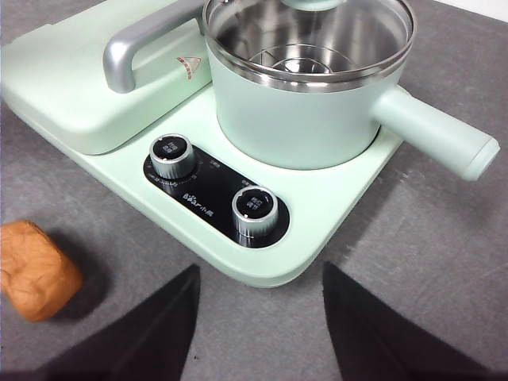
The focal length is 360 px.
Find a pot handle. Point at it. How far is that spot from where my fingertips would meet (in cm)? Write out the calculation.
Where the fingertips would meet: pixel (263, 275), depth ≈ 12.3 cm
Pot handle: pixel (454, 143), depth ≈ 23.1 cm
Forward = object depth - fingertip depth = 23.1 - 12.3 = 10.8 cm
Right of the fingertips ≈ 12.4 cm
Down from the fingertips ≈ -5.9 cm
Distance = √(forward² + right² + down²) = √(10.8² + 12.4² + (-5.9)²) = 17.5 cm
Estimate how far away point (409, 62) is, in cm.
48.1
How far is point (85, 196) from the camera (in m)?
0.346
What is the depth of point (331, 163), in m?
0.294
